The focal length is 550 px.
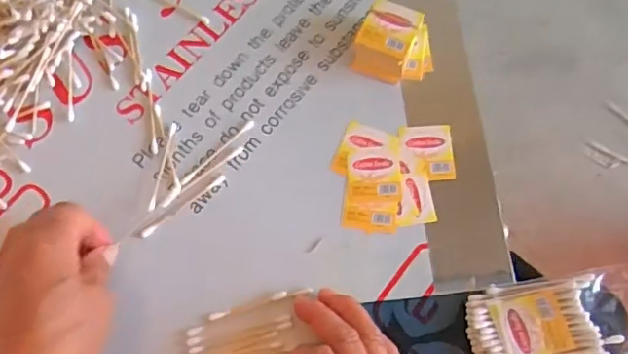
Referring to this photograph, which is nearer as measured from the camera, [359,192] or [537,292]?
[537,292]

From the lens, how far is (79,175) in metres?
0.411

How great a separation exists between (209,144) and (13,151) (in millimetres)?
146

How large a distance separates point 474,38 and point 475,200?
0.622 metres

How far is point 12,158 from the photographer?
1.358ft

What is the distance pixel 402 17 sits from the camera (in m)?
0.424

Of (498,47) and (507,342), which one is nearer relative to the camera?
(507,342)

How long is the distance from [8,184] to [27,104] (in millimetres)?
62

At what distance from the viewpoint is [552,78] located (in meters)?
0.905

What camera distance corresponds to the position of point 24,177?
41.2cm

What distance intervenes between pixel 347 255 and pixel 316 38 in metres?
0.178

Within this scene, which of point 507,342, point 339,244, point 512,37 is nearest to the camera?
point 507,342

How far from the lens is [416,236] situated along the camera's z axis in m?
0.395

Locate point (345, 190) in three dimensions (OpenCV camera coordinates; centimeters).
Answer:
(2.3, 1.0, 40.6)

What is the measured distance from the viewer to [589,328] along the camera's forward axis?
0.354 metres

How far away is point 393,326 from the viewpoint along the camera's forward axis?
380 millimetres

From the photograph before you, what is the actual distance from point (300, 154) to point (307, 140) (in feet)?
0.039

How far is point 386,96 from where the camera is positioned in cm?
42.9

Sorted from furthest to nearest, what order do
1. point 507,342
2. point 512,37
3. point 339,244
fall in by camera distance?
point 512,37, point 339,244, point 507,342

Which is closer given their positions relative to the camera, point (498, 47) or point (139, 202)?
point (139, 202)

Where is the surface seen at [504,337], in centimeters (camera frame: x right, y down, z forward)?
(12.4, 10.5, 35.7)

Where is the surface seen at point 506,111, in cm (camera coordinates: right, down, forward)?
(32.7, -11.1, 93.5)

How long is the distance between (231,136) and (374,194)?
0.384 feet
